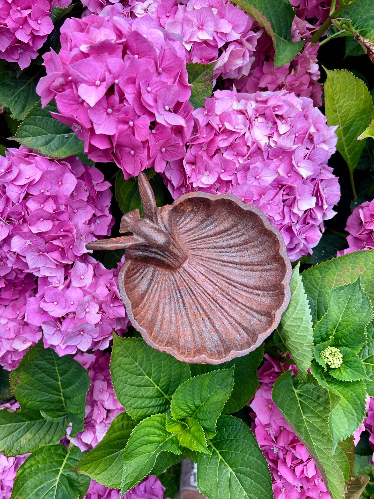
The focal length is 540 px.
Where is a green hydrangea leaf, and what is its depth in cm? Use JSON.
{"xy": [298, 325], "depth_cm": 52.6}
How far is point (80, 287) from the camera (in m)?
0.582
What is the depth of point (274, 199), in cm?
56.8
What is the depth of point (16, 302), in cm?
65.8
